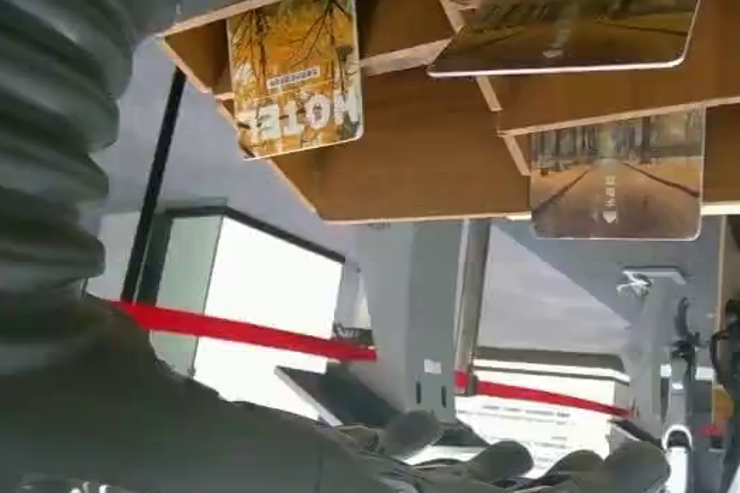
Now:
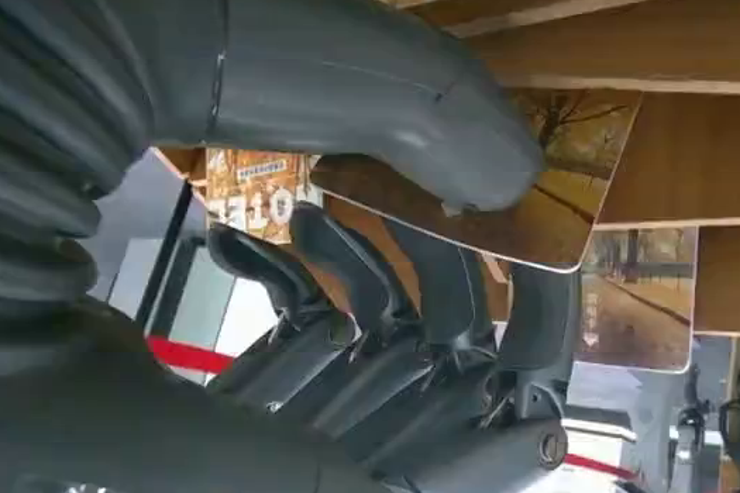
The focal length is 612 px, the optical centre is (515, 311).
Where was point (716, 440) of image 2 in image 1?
[707, 374]
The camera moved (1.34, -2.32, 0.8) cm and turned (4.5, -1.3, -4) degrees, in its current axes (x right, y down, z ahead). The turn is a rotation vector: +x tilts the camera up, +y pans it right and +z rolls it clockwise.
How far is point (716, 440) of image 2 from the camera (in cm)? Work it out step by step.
Match in image 1: (707, 374)
Lens distortion: small
Corrected for the turn = (707, 374) rotated by (-4.5, 1.3, 4) degrees = (718, 438)
Parallax in x = 718 − 716 = 2 px, too small to triangulate
Depth by eye ≈ 207.9 cm
